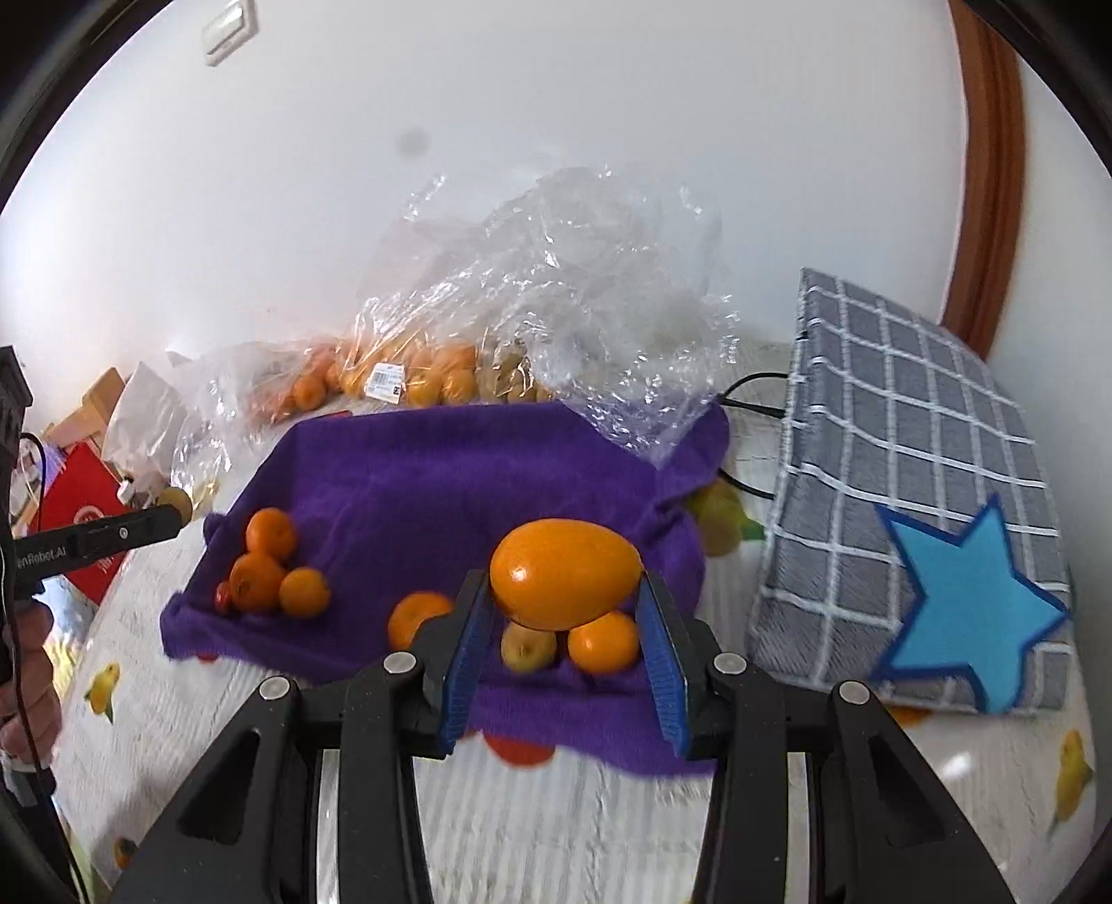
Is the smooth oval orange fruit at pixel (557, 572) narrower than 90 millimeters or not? yep
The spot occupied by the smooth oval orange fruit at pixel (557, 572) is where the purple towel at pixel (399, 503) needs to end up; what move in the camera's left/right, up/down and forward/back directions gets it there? right: 118 millimeters, down: 4 millimeters and back: 186 millimeters
